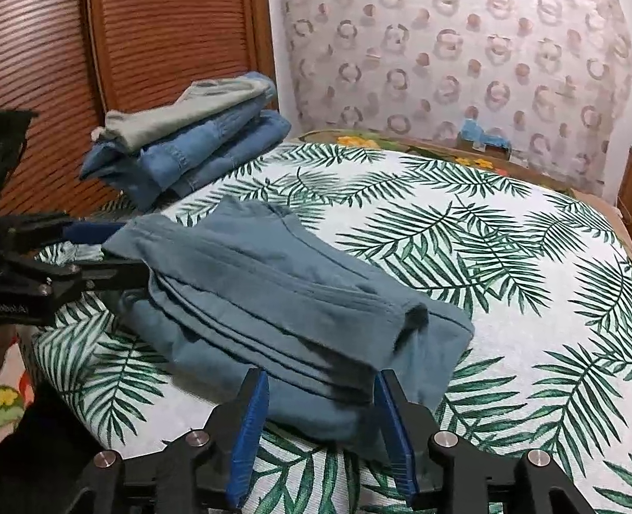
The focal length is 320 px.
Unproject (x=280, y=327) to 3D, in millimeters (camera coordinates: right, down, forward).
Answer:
(-17, 34, 157)

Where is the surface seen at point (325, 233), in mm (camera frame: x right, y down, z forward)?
(9, -21, 289)

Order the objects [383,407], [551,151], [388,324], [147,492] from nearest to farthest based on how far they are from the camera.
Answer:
[147,492] → [383,407] → [388,324] → [551,151]

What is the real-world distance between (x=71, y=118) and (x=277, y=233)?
83.7 centimetres

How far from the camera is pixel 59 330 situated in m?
0.208

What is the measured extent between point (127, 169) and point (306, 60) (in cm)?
212.8

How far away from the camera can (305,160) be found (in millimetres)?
449

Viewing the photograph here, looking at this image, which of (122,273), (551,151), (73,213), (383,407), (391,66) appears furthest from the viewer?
(391,66)

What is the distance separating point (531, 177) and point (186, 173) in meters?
1.343

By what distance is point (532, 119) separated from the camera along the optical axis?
1.528 metres

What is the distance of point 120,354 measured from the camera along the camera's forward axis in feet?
0.617

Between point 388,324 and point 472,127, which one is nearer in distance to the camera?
point 388,324

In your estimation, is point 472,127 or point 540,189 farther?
point 472,127

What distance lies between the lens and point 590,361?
0.151m

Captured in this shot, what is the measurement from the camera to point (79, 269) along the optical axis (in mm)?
142

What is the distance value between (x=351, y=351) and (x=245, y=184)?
0.299 m

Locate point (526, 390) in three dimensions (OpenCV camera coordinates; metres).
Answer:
(0.121, 0.072, 0.146)

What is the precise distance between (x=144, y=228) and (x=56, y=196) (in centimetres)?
77.7

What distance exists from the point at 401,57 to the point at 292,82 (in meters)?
0.822

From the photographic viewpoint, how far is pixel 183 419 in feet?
0.495

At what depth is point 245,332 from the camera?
0.516 ft

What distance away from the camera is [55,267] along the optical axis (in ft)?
0.450

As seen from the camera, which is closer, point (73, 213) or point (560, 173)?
point (73, 213)
